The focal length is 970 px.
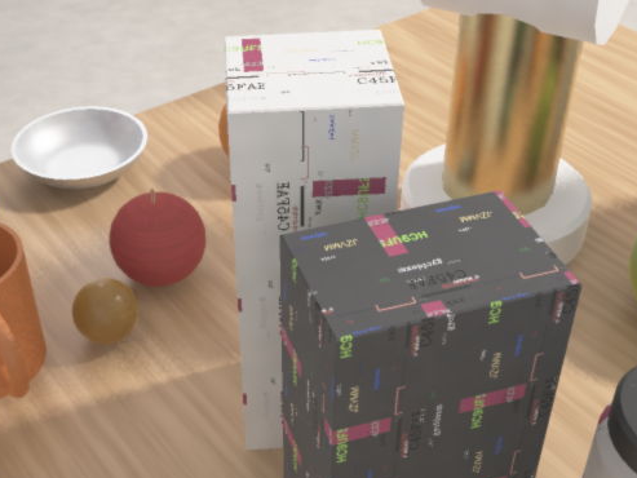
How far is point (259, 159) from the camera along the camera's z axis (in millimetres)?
407

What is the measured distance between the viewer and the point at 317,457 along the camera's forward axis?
0.399m

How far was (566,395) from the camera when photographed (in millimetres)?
556

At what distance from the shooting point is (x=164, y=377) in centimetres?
56.2

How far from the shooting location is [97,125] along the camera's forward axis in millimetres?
757

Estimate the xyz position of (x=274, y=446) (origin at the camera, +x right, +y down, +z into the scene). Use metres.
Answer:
(-0.024, 0.112, 0.520)

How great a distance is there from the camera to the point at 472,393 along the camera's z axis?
38.0cm

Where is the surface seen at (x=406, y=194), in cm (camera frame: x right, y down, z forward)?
(5.8, -3.0, 65.5)

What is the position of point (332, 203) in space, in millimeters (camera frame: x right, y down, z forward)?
(6, -15, 425)

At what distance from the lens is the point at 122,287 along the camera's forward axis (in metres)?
0.571

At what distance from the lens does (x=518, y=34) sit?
55.5 centimetres

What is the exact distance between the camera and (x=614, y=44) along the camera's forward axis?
897mm
